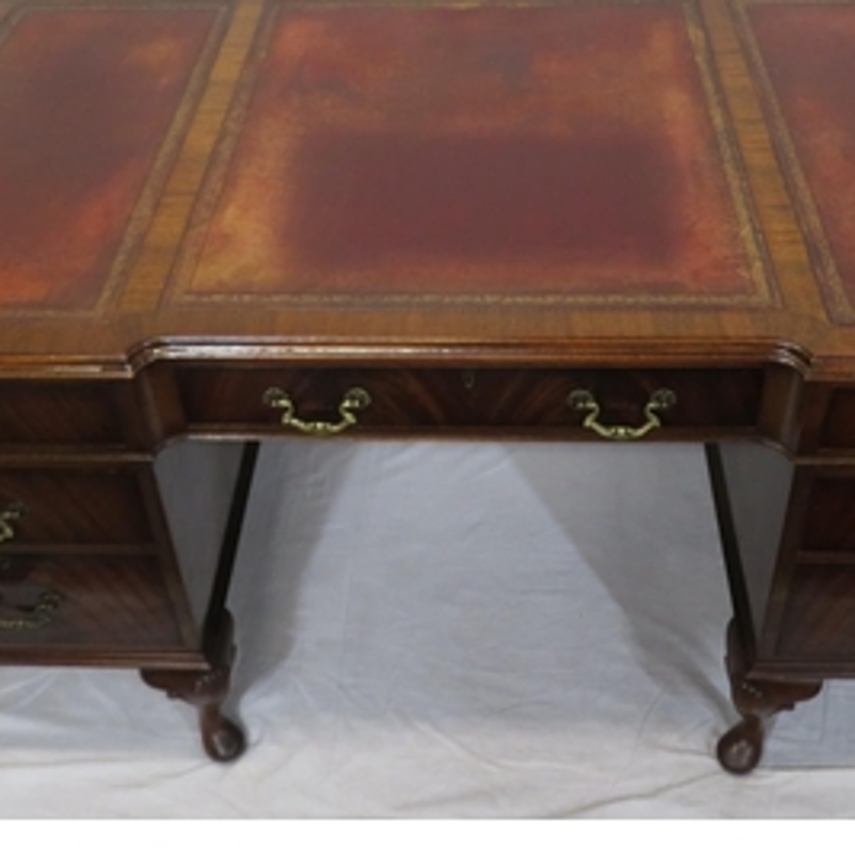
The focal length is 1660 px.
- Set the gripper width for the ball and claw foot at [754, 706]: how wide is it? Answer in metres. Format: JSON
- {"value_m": 0.095}
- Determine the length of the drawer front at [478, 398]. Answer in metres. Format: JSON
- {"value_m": 0.592}
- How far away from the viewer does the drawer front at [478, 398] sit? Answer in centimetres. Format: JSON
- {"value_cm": 170.2}
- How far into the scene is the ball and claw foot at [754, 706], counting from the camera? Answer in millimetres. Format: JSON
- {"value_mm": 1953}
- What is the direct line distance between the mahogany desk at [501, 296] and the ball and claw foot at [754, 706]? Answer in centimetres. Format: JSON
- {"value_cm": 62.1}
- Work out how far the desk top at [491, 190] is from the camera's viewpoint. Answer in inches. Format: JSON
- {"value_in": 71.7}
